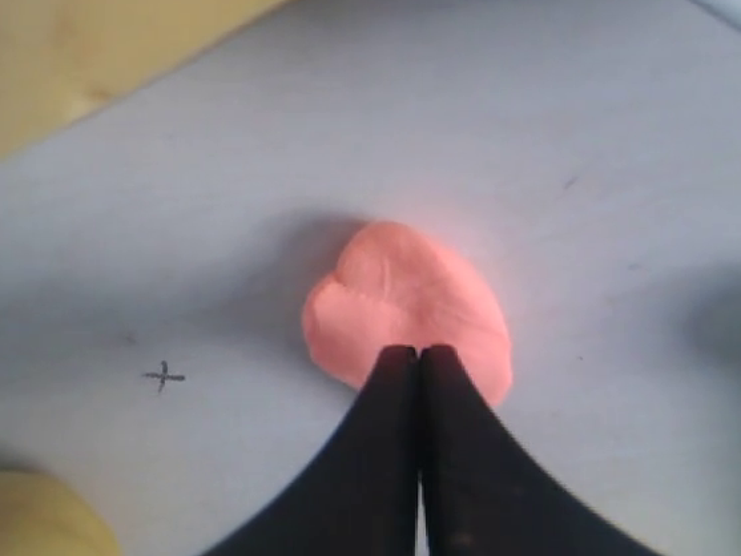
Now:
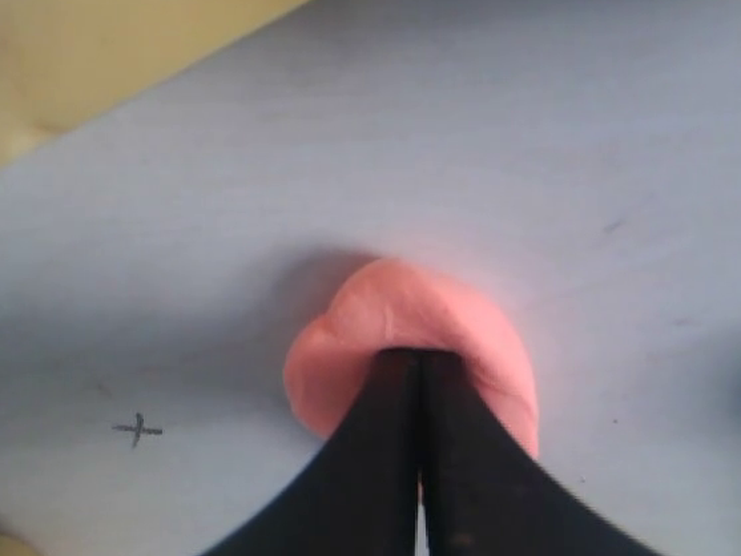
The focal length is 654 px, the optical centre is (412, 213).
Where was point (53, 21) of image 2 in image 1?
[106, 6]
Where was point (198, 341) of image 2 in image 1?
[216, 293]
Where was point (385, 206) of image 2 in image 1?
[373, 170]
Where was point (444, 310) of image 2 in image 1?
[425, 254]
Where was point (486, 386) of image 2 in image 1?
[466, 323]
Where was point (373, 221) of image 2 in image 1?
[364, 183]
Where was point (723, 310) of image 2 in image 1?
[667, 256]
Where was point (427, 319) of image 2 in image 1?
[411, 262]
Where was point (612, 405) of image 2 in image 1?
[577, 344]
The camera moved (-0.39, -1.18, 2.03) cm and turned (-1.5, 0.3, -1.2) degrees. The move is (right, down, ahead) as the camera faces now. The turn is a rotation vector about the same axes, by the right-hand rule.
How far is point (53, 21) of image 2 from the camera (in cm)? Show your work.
Same point in image 1: (106, 6)
Lens distortion: small
With the camera's turn undone = (106, 6) rotated by (1.5, -0.3, 1.2) degrees = (104, -20)
Parallax in x = 104 − 53 = 51 px
Pixels from centre = 104 − 412 = -308 px
Depth = (focal length × move right − pixels from centre × move ahead) / parallax = (654 × (-0.39) − (-308) × 2.03) / 51 = (-255.06 − (-625.24)) / 51 = 370.18 / 51 = 7.3 cm
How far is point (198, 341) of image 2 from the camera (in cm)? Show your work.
Same point in image 1: (216, 293)
Lens distortion: small
With the camera's turn undone = (216, 293) rotated by (1.5, -0.3, 1.2) degrees = (211, 272)
Parallax in y = 272 − 341 = -69 px
Pixels from centre = 272 − 213 = 59 px
Depth = (focal length × move down − pixels from centre × move ahead) / parallax = (654 × (-1.18) − 59 × 2.03) / (-69) = (-771.72 − 119.77) / (-69) = -891.49 / (-69) = 12.9 cm
